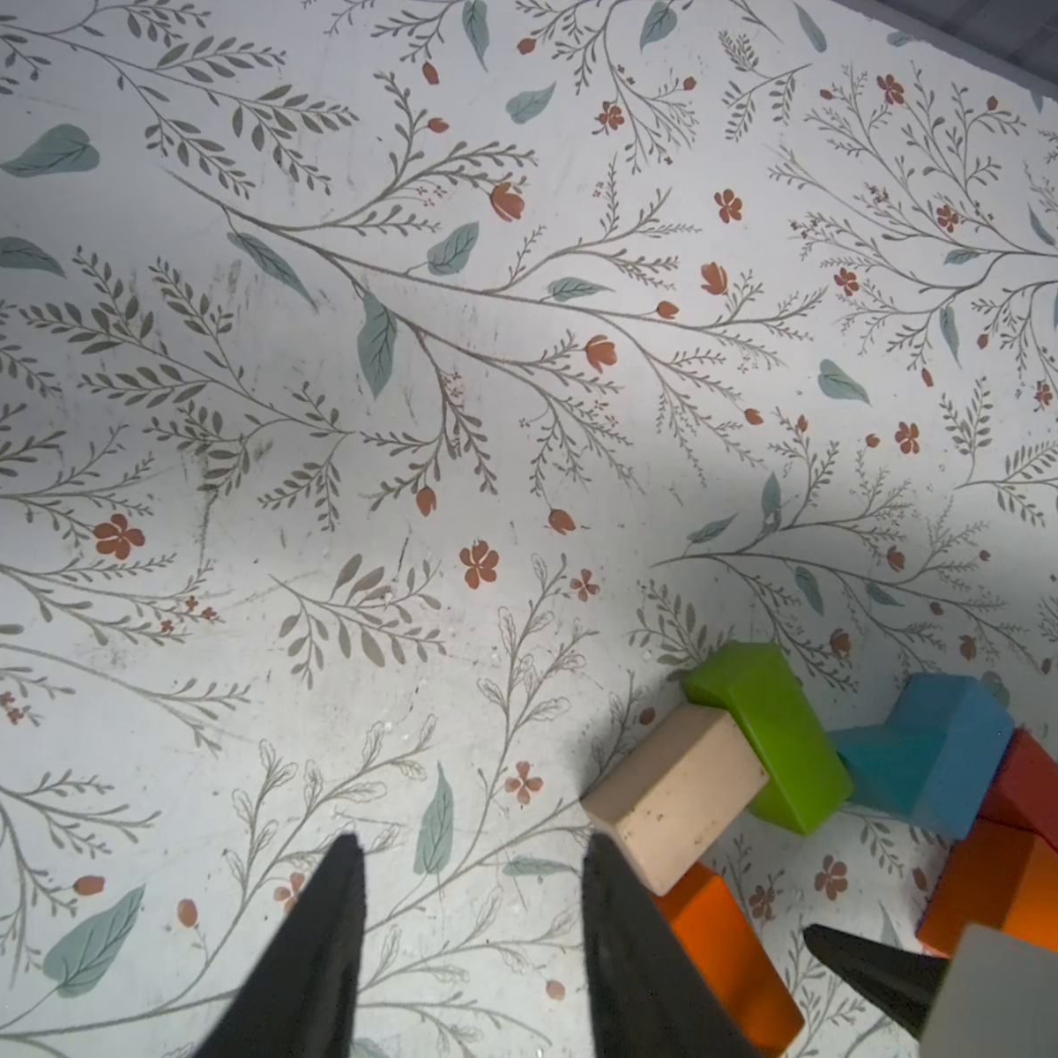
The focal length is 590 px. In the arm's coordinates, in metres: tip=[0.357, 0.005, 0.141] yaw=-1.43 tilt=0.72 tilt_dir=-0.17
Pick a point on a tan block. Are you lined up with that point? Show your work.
Tan block: at (689, 777)
Spot straight below the gripper: (381, 753)
Offset right in the picture: about 0.106 m
Offset up in the picture: about -0.009 m
Picture right, in the arm's axes = (cos(yaw), sin(yaw)) = (cos(-1.43), sin(-1.43)) = (0.140, -0.990)
Picture up, in the arm's axes = (-sin(yaw), cos(yaw)) = (0.990, 0.140)
Move = offset right * picture right + offset up * picture up = 0.106 * (0.140, -0.990) + (-0.009) * (0.990, 0.140) = (0.006, -0.106) m
Goal = tip + move = (0.357, 0.005) + (0.006, -0.106) = (0.363, -0.101) m
Length of the move = sqrt(0.006^2 + (-0.106)^2) = 0.106 m
Lined up (within 0.02 m)? 0.106 >= 0.02, so no
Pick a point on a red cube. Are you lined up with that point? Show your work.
Red cube: at (1036, 799)
Spot straight below the gripper: (381, 753)
Offset right in the picture: about 0.272 m
Offset up in the picture: about -0.025 m
Picture right, in the arm's axes = (cos(yaw), sin(yaw)) = (cos(-1.43), sin(-1.43)) = (0.140, -0.990)
Picture up, in the arm's axes = (-sin(yaw), cos(yaw)) = (0.990, 0.140)
Move = offset right * picture right + offset up * picture up = 0.272 * (0.140, -0.990) + (-0.025) * (0.990, 0.140) = (0.013, -0.273) m
Goal = tip + move = (0.357, 0.005) + (0.013, -0.273) = (0.370, -0.268) m
Length of the move = sqrt(0.013^2 + (-0.273)^2) = 0.273 m
Lined up (within 0.02 m)? 0.273 >= 0.02, so no
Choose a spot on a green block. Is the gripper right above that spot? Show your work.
Green block: at (742, 681)
Spot straight below the gripper: (381, 753)
Offset right in the picture: about 0.130 m
Offset up in the picture: about 0.022 m
Picture right, in the arm's axes = (cos(yaw), sin(yaw)) = (cos(-1.43), sin(-1.43)) = (0.140, -0.990)
Picture up, in the arm's axes = (-sin(yaw), cos(yaw)) = (0.990, 0.140)
Move = offset right * picture right + offset up * picture up = 0.130 * (0.140, -0.990) + 0.022 * (0.990, 0.140) = (0.040, -0.126) m
Goal = tip + move = (0.357, 0.005) + (0.040, -0.126) = (0.397, -0.121) m
Length of the move = sqrt(0.040^2 + (-0.126)^2) = 0.132 m
Lined up (within 0.02 m)? 0.132 >= 0.02, so no
